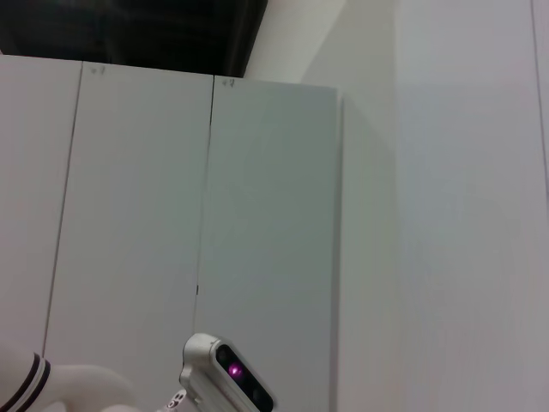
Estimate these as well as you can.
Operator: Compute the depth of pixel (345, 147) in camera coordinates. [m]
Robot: Around 1.47 metres.
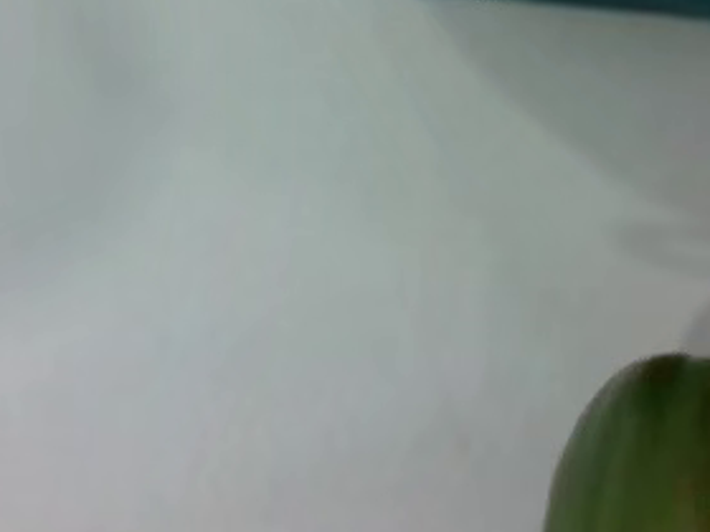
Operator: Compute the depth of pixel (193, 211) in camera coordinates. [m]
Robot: Around 0.30 metres.
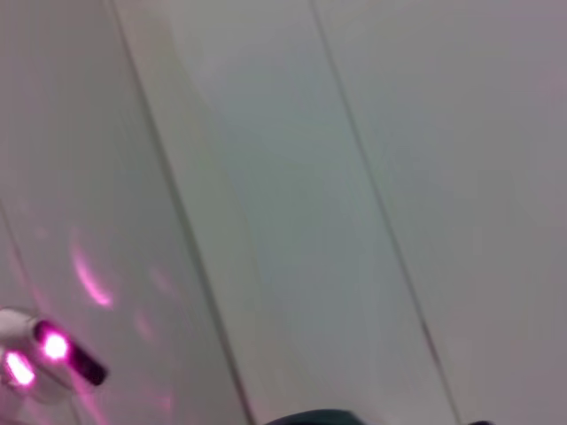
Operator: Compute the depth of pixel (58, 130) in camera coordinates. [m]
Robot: Around 1.28 metres.
